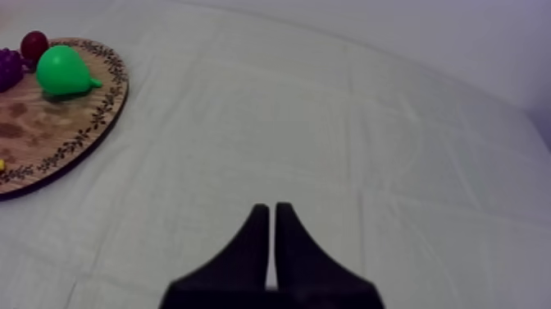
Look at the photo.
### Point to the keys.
No keys in view, so I can't say.

### Length of the straight line joining the surface at [72, 183] and the surface at [417, 103]? (Unit: mm)
Close to 530 mm.

